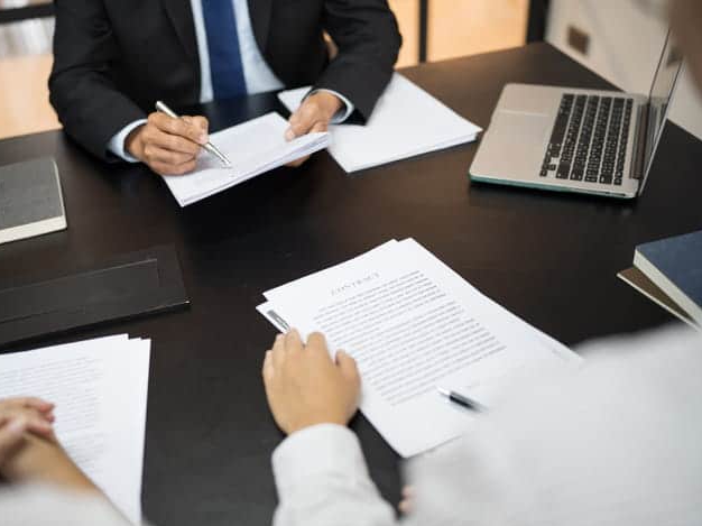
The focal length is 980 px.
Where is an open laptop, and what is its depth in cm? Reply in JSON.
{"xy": [576, 135], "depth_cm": 125.9}
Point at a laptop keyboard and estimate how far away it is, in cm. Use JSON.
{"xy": [589, 139], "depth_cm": 124.5}
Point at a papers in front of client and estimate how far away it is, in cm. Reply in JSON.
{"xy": [413, 338], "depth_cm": 99.0}
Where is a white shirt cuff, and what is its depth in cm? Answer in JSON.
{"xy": [317, 458], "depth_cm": 86.9}
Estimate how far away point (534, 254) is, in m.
1.09
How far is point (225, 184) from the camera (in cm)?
121.9
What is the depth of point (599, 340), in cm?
98.3
